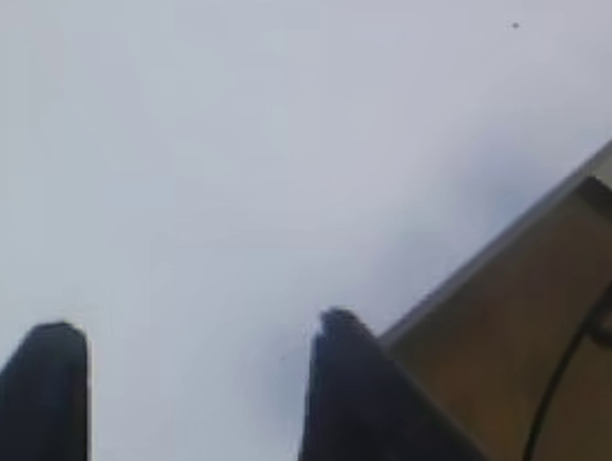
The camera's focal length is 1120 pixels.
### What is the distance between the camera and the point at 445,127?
433 millimeters

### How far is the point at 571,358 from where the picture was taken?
1153 millimeters

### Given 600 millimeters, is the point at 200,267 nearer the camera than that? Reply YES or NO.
YES

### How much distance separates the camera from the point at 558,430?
1125 millimeters

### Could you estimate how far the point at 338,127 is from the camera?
432 millimeters

